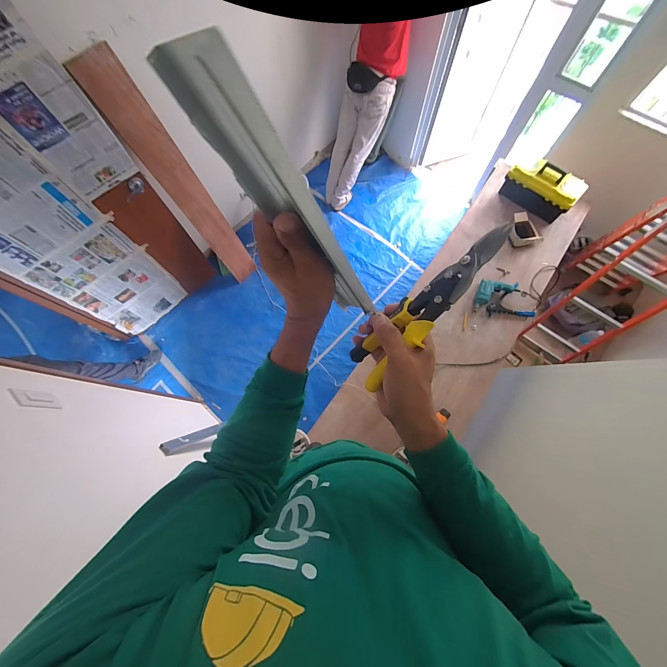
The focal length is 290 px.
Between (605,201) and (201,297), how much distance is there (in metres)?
2.81

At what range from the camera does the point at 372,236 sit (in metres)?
2.54

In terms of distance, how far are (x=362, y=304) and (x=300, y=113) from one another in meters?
2.52

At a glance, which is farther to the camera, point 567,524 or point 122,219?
point 122,219

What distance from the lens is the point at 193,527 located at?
26.8 cm

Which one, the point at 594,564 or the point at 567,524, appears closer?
the point at 594,564

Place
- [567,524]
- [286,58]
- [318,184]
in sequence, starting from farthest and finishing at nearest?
1. [318,184]
2. [286,58]
3. [567,524]

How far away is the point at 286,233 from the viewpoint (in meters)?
0.27

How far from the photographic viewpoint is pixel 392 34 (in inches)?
67.49

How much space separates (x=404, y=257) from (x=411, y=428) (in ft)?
7.64

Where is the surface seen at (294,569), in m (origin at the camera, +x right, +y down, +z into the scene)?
(-0.031, 0.187, 0.228)

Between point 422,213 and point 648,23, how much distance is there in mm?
1450

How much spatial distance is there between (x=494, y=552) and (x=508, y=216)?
6.281 ft

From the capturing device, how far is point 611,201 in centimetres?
169.4

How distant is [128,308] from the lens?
200.5 centimetres

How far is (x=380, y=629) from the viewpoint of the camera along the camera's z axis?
0.20 meters

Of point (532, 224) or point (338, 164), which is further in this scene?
point (338, 164)

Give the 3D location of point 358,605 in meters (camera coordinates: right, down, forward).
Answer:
(0.019, 0.203, 0.215)

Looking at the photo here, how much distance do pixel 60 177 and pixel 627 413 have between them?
2501 millimetres

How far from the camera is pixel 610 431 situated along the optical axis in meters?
1.16

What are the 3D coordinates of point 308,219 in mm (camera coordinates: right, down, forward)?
(-21, -95, 239)

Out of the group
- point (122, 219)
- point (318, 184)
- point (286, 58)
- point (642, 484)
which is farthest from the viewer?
point (318, 184)

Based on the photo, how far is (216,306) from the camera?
7.706 ft
